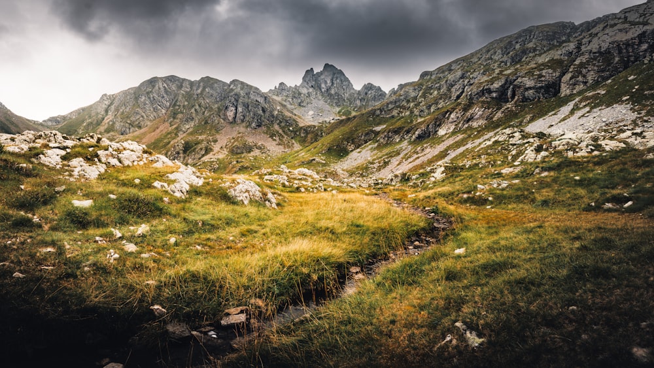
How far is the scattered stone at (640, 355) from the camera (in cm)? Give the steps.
Endpoints: (631, 351), (652, 355)
Real span ≈ 33.1 cm
Span in pixels = √((652 − 631)² + (355 − 351)²) = 21 px
Focal length ≈ 220 px
Depth = focal length × real span / span in pixels = 220 × 33.1 / 21 = 346.8 cm
